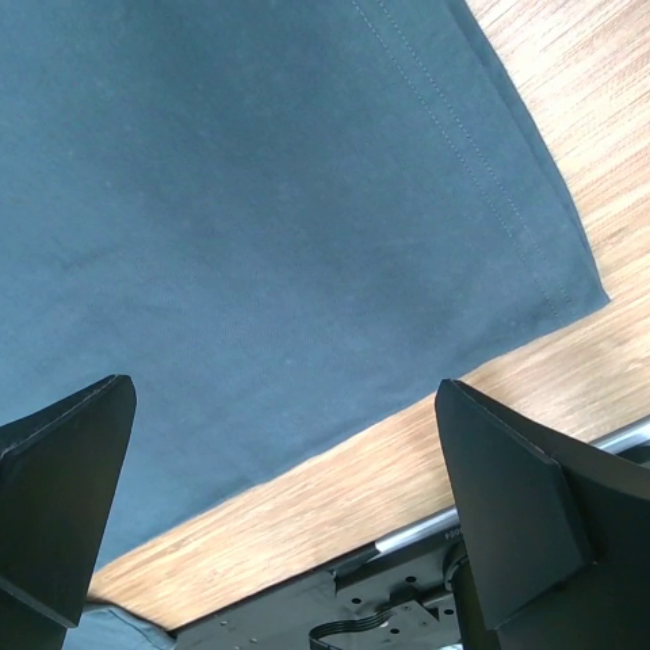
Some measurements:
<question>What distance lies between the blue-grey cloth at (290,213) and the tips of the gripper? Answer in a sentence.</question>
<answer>From the end effector fingertips to the blue-grey cloth at (290,213) it is 0.084m.</answer>
